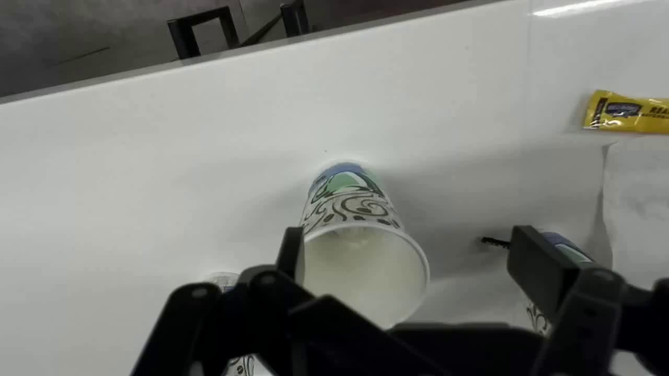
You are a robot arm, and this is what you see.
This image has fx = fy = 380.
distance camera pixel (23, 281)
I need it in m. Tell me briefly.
0.357 m or so.

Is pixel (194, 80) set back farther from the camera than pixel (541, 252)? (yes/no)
Yes

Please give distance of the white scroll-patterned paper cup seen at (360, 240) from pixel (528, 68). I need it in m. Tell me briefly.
Estimated: 0.177 m.

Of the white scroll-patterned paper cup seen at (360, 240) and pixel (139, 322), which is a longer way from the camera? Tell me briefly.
pixel (139, 322)

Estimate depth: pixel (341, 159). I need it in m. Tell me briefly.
About 0.306 m.

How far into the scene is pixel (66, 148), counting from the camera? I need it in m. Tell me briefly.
The depth is 0.295 m.

